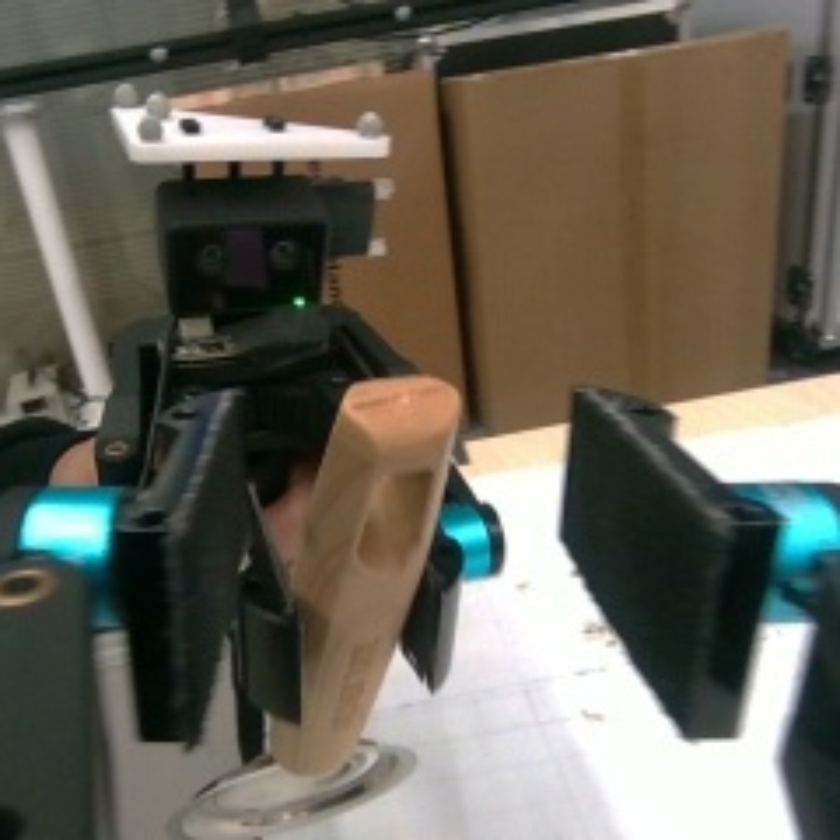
Give the depth of the wooden handle relative to the camera. Measure in inches.

4.4 in

will need to grip the wooden handle, how wide is it
Measure in inches.

0.7 in

What length does the wooden handle have, in inches?

2.7 in

